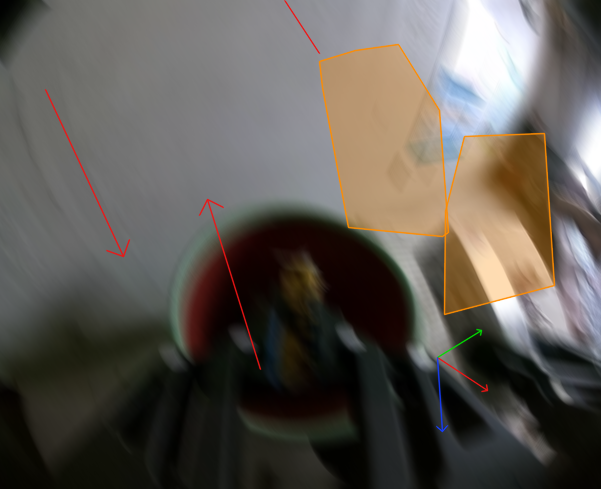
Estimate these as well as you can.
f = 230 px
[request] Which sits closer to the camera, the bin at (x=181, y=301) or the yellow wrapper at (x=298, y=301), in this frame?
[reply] yellow wrapper
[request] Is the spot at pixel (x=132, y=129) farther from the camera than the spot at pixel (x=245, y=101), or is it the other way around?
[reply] spot at pixel (x=245, y=101)
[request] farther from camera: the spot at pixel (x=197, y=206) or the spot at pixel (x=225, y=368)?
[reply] spot at pixel (x=197, y=206)
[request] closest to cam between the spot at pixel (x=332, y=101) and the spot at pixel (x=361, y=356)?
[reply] spot at pixel (x=361, y=356)
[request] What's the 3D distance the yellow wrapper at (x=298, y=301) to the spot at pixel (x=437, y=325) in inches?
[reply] 8.9
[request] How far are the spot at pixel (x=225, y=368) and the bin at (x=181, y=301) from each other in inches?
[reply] 6.5
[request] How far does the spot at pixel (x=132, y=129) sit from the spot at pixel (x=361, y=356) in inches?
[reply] 12.5
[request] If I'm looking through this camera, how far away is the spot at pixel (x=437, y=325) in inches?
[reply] 9.1
